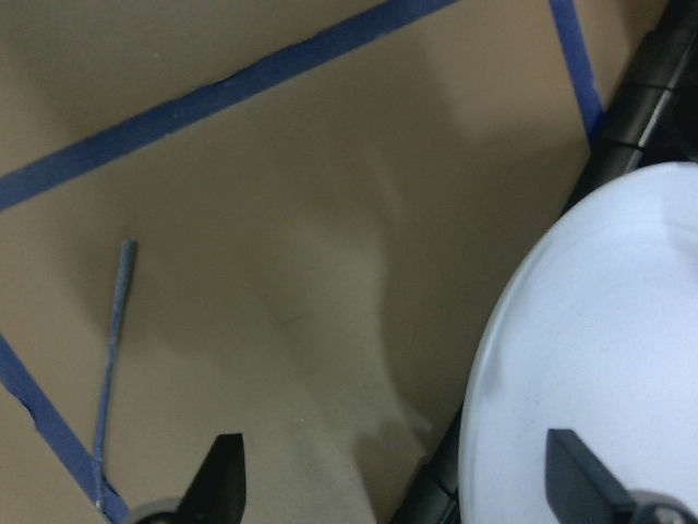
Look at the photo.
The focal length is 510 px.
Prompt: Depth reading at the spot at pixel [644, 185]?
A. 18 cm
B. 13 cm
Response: A. 18 cm

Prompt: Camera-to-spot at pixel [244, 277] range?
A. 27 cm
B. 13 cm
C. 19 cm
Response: C. 19 cm

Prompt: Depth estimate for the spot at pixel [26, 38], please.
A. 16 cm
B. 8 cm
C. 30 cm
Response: A. 16 cm

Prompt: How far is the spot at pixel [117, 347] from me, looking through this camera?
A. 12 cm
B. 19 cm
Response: B. 19 cm

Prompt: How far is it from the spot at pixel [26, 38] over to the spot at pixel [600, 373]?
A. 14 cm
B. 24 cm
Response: B. 24 cm

